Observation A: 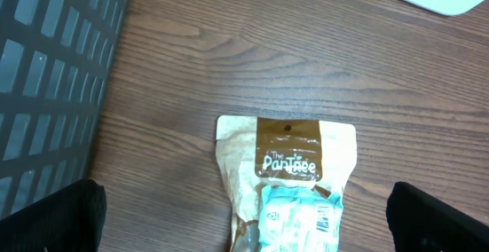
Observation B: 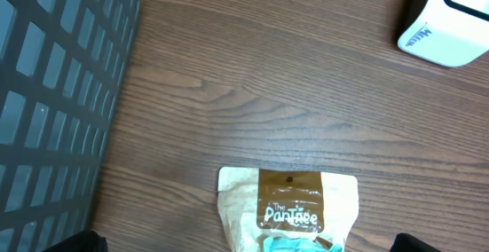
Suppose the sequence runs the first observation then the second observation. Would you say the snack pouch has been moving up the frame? no
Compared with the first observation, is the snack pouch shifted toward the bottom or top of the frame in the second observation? bottom
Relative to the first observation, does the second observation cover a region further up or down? up
